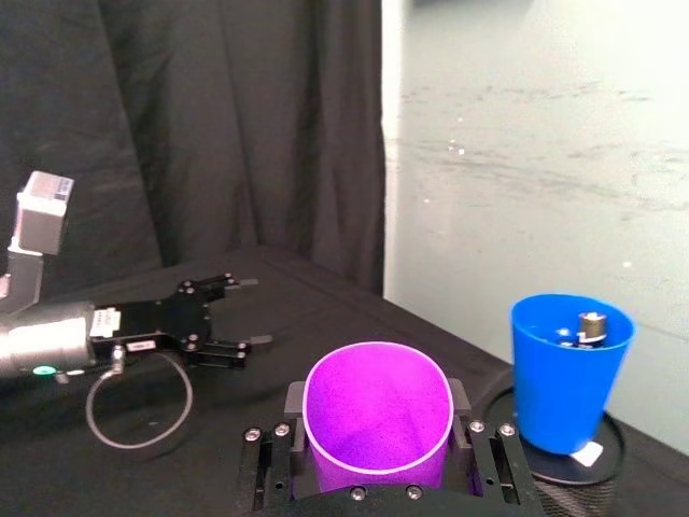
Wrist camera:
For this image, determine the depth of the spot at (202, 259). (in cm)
~85.4 centimetres

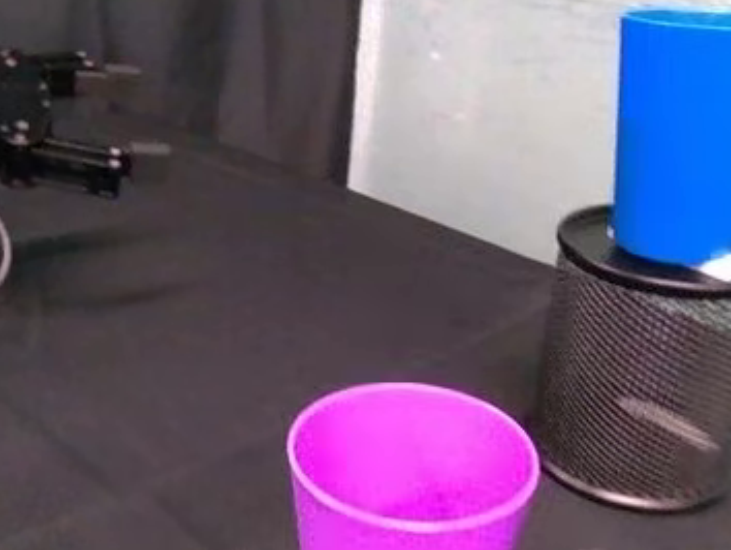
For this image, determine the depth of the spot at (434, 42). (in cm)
~97.1 centimetres

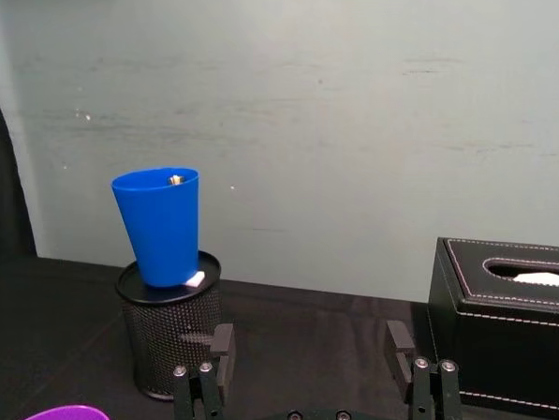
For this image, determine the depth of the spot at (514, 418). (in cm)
~28.0 centimetres

